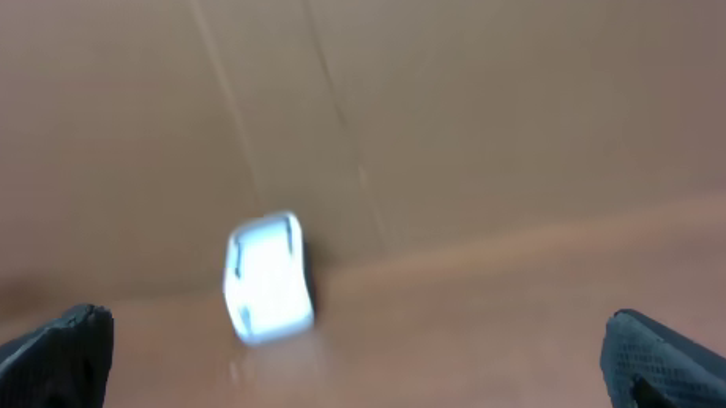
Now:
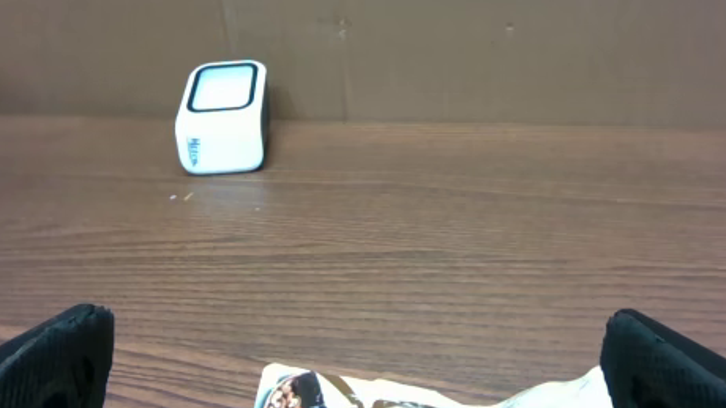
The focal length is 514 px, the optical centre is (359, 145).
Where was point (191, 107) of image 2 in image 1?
[237, 272]
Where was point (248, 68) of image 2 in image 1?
[282, 221]
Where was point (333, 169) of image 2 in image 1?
[381, 309]
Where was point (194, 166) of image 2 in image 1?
[250, 336]
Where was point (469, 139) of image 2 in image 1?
[506, 249]
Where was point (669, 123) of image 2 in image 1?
[698, 191]
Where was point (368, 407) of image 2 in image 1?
out of view
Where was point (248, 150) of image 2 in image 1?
[297, 307]
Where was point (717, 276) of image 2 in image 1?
out of view
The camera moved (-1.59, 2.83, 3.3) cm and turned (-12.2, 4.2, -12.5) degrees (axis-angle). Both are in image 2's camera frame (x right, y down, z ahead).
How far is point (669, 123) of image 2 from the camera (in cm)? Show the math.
Match in image 1: (698, 191)
Lens distortion: small
With the camera's turn undone = (698, 191) rotated by (12.2, -4.2, 12.5) degrees = (638, 147)
Shift in x = 638 - 669 = -31 px
Pixels from centre = 638 - 359 = 279 px
Depth = (focal length * move right - pixels from centre * move ahead) / shift = (514 * (-1.59) - 279 * 3.3) / (-31) = (-817.26 - 920.7) / (-31) = -1737.96 / (-31) = 56.1 cm
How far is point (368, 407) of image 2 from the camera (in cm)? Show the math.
Match in image 1: out of view, so can't triangulate
Depth ≈ 26.4 cm
